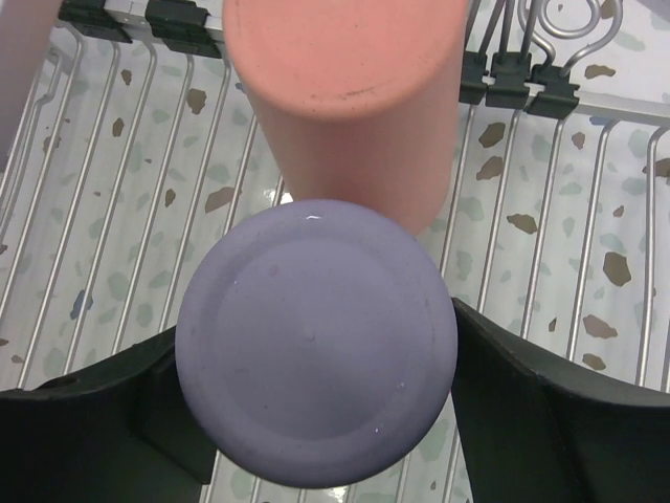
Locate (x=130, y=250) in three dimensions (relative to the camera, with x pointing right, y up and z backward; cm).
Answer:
(-14.3, 0.5, -27.5)

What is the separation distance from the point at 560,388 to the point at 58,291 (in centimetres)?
30.8

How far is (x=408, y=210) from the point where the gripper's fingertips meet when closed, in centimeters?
4.8

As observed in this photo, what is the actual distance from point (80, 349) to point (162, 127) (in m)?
0.159

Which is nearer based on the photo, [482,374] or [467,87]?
[482,374]

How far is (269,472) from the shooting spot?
86 millimetres

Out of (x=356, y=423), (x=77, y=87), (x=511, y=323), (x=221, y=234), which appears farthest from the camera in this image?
(x=77, y=87)

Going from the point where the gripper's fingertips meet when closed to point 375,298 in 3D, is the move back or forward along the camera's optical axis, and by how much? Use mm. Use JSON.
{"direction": "back", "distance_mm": 56}

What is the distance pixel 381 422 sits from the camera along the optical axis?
0.088m

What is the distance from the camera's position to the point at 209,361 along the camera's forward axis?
0.090 m

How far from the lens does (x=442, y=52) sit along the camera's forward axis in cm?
9.4

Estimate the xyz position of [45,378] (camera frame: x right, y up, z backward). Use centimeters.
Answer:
(-19.6, -8.0, -26.8)

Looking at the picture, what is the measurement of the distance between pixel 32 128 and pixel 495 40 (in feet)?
1.021

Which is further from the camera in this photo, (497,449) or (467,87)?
(467,87)

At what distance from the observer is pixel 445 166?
6.46 inches

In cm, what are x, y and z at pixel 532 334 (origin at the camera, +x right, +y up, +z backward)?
(11.5, -4.7, -25.0)

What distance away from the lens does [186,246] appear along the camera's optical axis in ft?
0.894

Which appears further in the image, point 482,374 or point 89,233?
point 89,233

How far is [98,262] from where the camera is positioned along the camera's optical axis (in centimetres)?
27.5

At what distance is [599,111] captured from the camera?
198 mm

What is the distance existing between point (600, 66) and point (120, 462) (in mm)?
328

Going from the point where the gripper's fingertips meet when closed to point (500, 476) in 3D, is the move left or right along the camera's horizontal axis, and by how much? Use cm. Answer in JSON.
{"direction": "right", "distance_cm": 3.7}

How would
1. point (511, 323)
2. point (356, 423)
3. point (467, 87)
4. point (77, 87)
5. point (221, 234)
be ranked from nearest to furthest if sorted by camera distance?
point (356, 423)
point (467, 87)
point (511, 323)
point (221, 234)
point (77, 87)

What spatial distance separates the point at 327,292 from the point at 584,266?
220 millimetres

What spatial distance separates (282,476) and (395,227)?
6.1 centimetres

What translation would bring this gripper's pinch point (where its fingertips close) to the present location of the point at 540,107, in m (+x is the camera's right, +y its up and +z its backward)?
(0.099, 0.093, -0.053)

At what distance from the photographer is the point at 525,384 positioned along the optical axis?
0.080 meters
